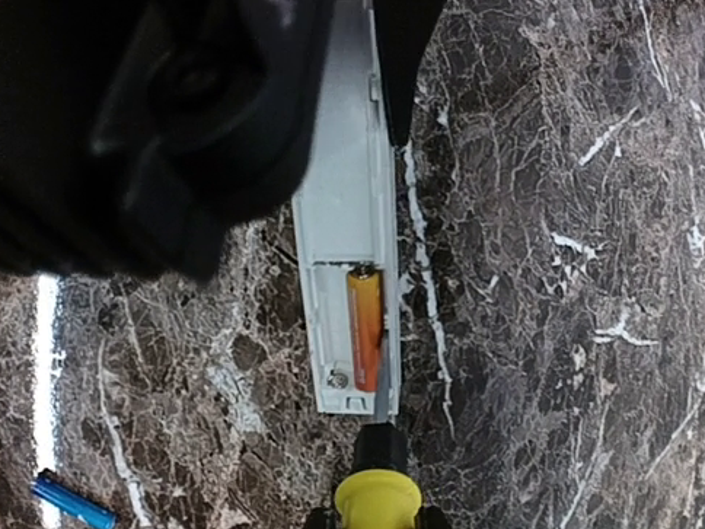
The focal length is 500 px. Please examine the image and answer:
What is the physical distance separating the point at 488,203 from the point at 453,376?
9.7cm

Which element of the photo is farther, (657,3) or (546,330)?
(657,3)

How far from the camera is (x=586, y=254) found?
11.45 inches

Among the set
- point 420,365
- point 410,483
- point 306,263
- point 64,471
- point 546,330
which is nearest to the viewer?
point 410,483

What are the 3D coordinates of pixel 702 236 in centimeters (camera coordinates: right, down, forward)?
(28.3, -2.4, 33.5)

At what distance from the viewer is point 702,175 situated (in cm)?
33.9

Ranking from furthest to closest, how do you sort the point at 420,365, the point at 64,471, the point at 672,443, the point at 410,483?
the point at 672,443
the point at 420,365
the point at 64,471
the point at 410,483

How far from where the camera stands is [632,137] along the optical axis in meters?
0.311

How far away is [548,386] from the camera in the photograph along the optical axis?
0.279 m

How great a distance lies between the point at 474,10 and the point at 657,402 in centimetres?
30.2

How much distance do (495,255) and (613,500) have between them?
0.684ft

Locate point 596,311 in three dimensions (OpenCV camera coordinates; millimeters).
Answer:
(156, 29, 293)

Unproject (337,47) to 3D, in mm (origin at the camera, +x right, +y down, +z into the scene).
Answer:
(-4, -57, 123)

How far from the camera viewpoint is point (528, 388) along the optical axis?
0.274 meters

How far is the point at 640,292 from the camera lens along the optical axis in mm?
307

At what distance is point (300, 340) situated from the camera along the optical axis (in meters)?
0.234

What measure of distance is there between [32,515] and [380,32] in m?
0.252

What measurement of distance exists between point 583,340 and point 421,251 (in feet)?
0.416

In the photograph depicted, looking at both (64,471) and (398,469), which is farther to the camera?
(64,471)

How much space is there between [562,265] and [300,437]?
18.2 cm

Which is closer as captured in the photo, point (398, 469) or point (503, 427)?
point (398, 469)

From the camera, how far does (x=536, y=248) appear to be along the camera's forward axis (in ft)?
0.913

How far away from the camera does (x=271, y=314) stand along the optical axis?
23.1 cm
